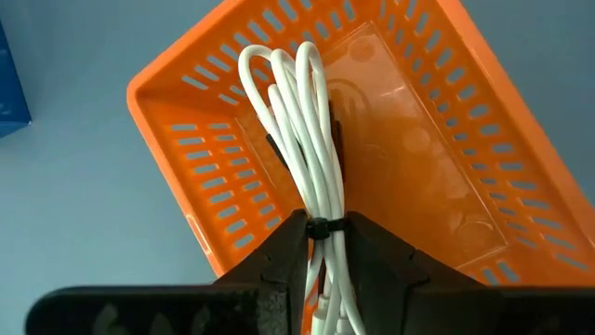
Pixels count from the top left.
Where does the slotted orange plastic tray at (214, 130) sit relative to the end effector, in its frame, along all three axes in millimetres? 54 millimeters left; 22 millimeters up; 53 millimeters forward
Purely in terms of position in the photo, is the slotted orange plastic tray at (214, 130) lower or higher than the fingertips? higher
